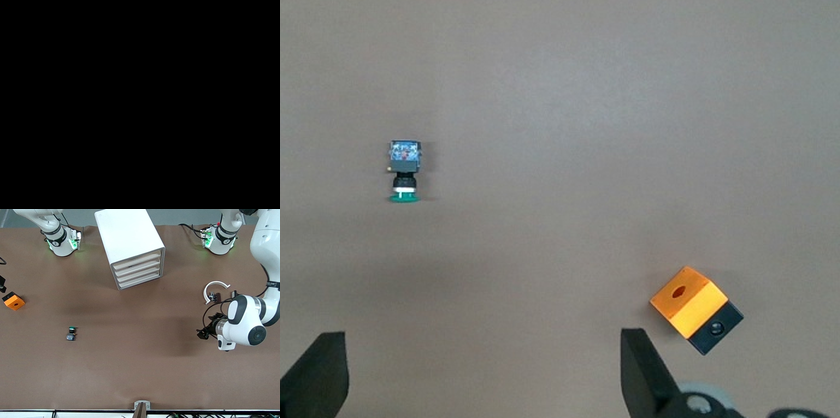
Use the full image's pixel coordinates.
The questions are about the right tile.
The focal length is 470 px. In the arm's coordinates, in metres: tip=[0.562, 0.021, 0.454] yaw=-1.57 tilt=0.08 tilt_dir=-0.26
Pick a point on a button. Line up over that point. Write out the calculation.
Button: at (406, 171)
Where the gripper would land: (496, 200)
Offset right in the image: about -0.114 m
Offset up in the image: about 0.041 m
Image right, in the arm's axes = (cos(yaw), sin(yaw)) = (cos(-1.57), sin(-1.57)) = (0.001, -1.000)
Image up, in the arm's axes = (-sin(yaw), cos(yaw)) = (1.000, 0.001)
Move = offset right * image right + offset up * image up = -0.114 * (0.001, -1.000) + 0.041 * (1.000, 0.001) = (0.041, 0.114) m
Goal = tip + move = (0.562, 0.021) + (0.041, 0.114) = (0.603, 0.135) m
Distance to move = sqrt(0.041^2 + 0.114^2) = 0.121 m
Lined up to begin with (within 0.02 m)? 0.121 >= 0.02, so no
